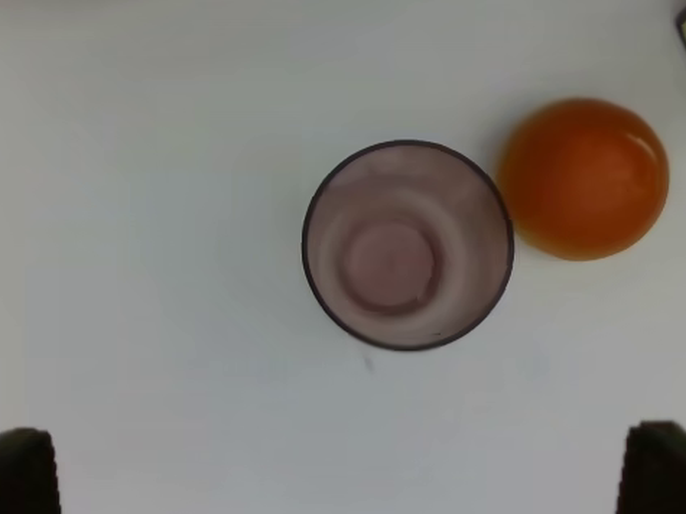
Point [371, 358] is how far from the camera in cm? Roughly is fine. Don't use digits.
thirty-nine centimetres
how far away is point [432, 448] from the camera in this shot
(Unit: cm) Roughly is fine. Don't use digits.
thirty-nine centimetres
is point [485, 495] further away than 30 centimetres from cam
yes
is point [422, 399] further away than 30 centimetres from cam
yes
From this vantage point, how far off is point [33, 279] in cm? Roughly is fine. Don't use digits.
thirty-eight centimetres
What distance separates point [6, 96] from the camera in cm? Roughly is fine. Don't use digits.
thirty-nine centimetres
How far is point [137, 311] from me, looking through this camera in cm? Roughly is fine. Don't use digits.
thirty-eight centimetres
